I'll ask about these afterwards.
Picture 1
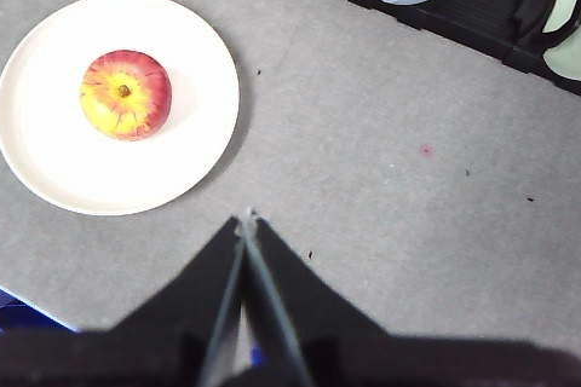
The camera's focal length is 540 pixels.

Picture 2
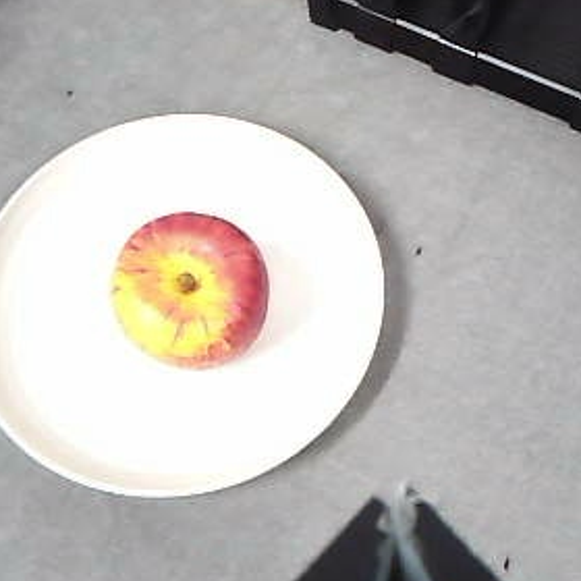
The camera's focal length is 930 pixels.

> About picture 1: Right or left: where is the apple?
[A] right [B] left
B
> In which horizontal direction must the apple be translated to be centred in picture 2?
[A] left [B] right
B
